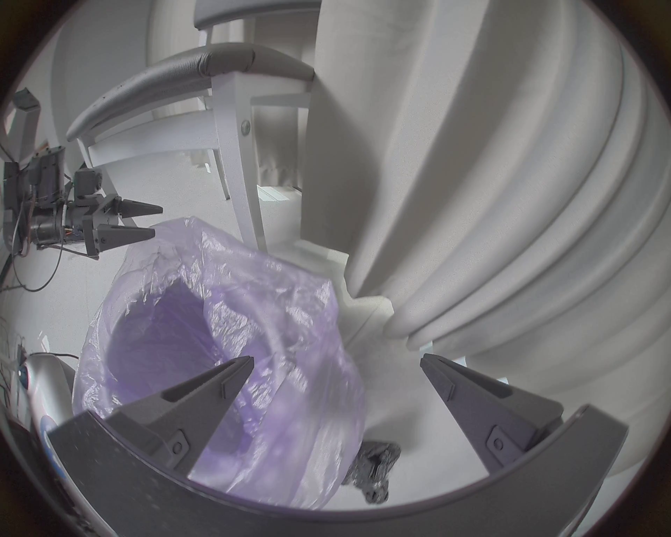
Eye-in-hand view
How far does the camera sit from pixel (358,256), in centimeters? Approximately 37.1 cm.
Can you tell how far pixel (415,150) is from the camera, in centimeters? Approximately 17.7 cm.
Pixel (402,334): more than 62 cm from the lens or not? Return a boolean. False
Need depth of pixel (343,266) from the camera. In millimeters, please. Approximately 522 mm.
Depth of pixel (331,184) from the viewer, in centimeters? Approximately 34.9 cm.
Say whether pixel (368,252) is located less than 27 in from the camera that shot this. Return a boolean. True
